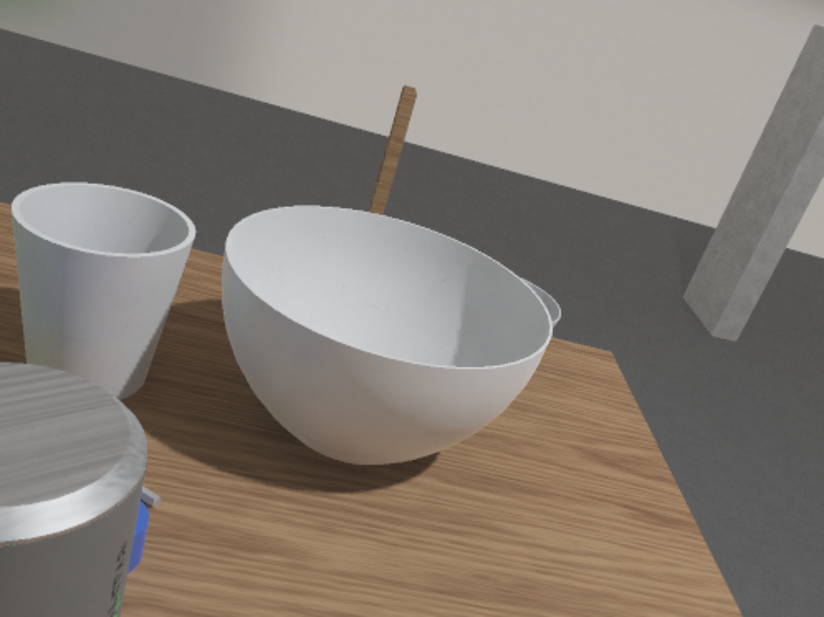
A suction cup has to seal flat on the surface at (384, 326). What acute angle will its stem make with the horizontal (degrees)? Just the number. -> 36
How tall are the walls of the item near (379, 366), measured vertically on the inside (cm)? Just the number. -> 7.9
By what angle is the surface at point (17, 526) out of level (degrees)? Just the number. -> 45
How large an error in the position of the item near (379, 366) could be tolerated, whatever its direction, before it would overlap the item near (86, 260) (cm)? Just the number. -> 1.4
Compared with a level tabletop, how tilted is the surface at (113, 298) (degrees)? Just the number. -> 82
